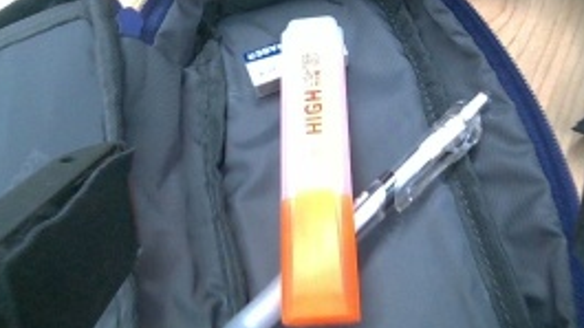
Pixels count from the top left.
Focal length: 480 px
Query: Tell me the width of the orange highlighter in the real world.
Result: 2.2cm
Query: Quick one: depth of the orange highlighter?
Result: 15.3cm
